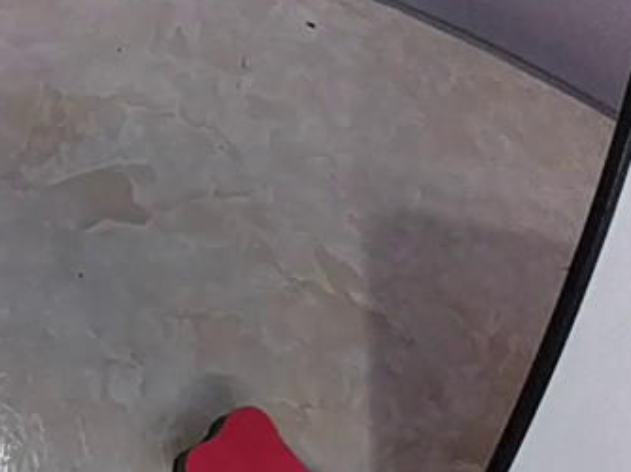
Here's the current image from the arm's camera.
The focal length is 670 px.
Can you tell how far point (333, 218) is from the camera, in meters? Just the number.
0.320
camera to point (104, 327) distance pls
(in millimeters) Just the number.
246
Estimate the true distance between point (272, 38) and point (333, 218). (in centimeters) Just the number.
11.0
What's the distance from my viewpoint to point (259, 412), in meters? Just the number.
0.242
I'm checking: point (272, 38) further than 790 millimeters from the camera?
no
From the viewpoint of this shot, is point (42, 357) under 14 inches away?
yes
